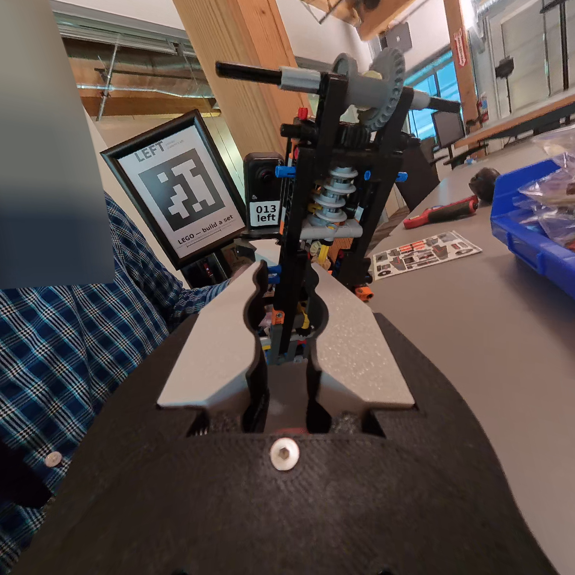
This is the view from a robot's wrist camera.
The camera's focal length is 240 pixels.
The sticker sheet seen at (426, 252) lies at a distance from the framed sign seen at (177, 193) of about fifty-nine centimetres.
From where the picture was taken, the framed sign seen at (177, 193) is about sixty-one centimetres away.
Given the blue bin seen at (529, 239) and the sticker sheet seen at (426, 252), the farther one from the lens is the sticker sheet.
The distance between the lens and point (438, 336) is twenty-five centimetres.
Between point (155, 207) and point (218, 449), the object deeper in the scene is point (155, 207).
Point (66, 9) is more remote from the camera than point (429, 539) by one hundred thirty-eight centimetres.
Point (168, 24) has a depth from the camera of one hundred eighty-two centimetres.
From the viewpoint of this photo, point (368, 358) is eight centimetres away.
